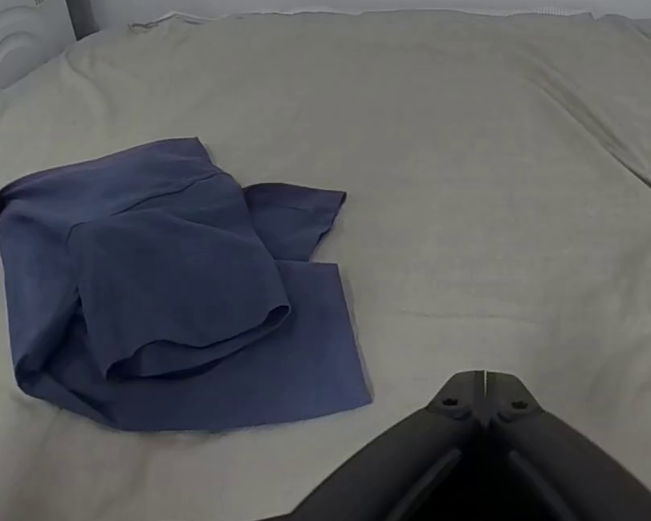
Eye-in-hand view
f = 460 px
From the viewpoint of this photo, the spot at (498, 279) is 315 mm away.
The range from the camera to the spot at (543, 421) is 76 mm.
The spot at (369, 63) is at a depth of 643 mm.
The distance between the lens and the spot at (205, 42) is 897 mm.
The distance between the camera and the spot at (164, 336) comes out to 311 mm.
The spot at (620, 44) lies at roughly 570 mm from the camera.
Seen from the camera, the spot at (571, 48) lies at a depth of 585 mm.
